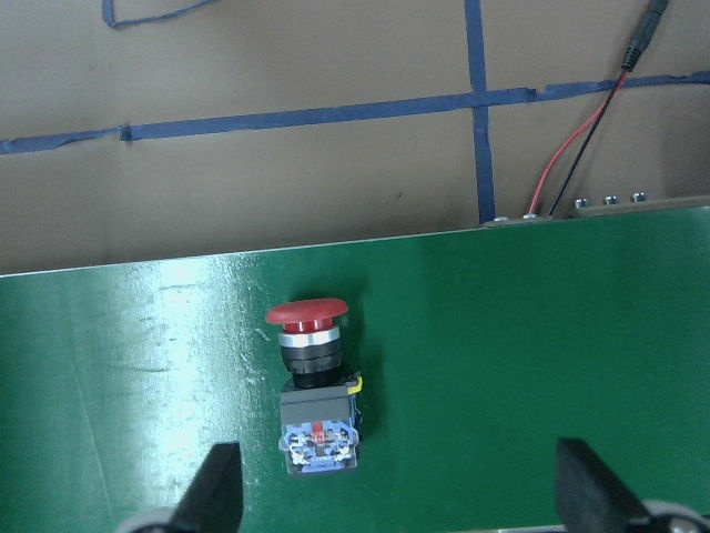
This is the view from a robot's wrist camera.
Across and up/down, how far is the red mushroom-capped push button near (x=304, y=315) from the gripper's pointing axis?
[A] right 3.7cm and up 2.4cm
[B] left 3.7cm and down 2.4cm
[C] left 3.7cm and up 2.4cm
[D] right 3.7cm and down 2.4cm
C
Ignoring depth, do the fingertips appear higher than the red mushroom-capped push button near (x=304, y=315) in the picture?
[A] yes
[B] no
B
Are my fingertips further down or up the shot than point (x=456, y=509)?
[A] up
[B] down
A
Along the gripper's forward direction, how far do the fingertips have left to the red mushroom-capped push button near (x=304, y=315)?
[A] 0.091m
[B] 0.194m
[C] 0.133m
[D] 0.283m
A
